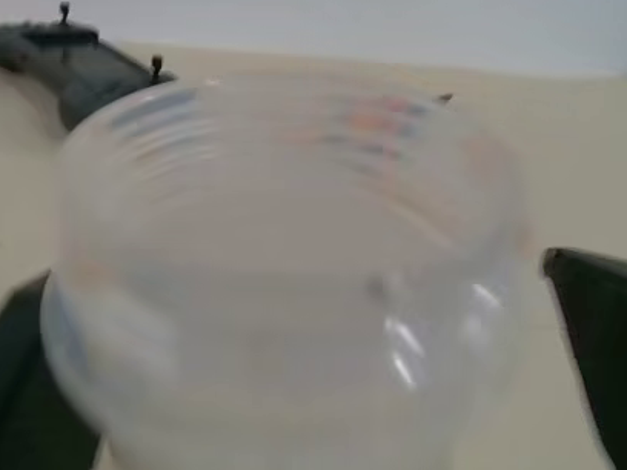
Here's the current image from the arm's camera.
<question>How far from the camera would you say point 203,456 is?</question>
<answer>17.8cm</answer>
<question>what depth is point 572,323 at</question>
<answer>9.4cm</answer>
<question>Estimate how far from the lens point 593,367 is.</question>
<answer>8.7cm</answer>
